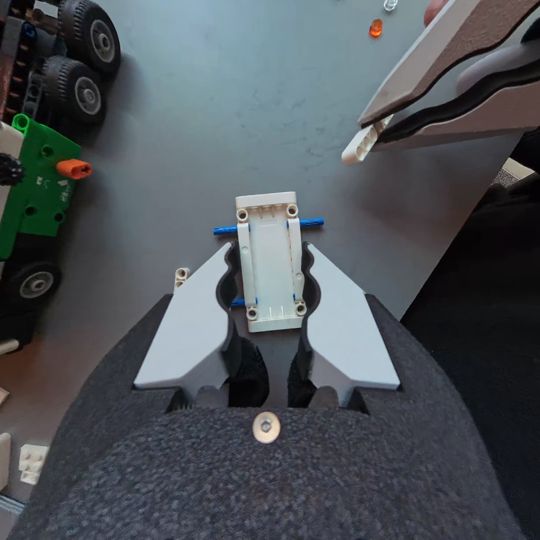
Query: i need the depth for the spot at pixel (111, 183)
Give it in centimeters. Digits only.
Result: 15
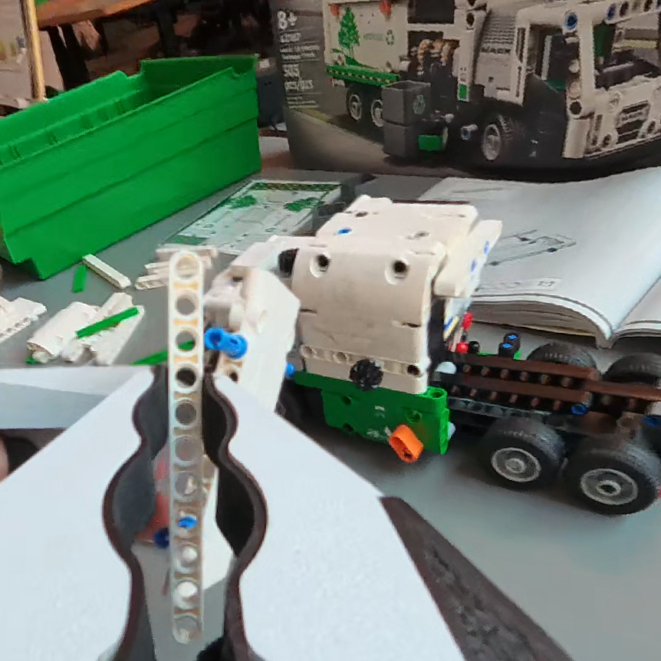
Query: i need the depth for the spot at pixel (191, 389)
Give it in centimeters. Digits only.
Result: 13
